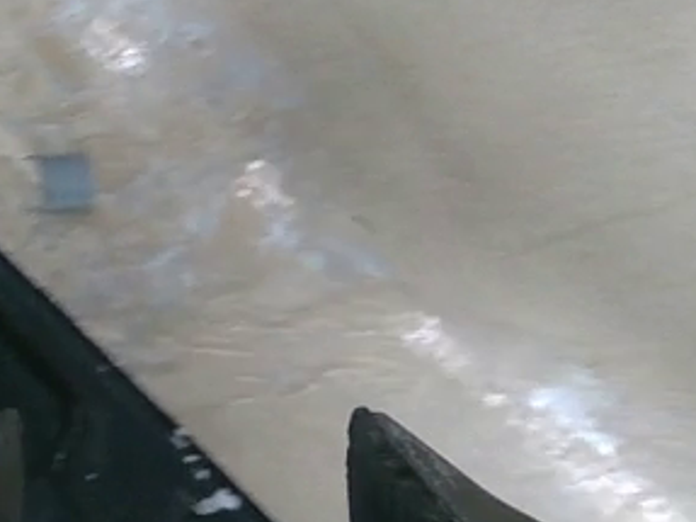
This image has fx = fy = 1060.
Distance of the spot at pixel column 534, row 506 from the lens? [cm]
Roughly 23.2 cm.
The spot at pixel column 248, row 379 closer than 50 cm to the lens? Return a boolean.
True
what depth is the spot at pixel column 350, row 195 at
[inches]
Roughly 8.9 in.
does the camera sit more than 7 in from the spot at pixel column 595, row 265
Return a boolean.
True
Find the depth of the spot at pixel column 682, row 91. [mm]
Roughly 209 mm.
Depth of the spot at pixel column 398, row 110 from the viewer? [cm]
Roughly 22.1 cm.
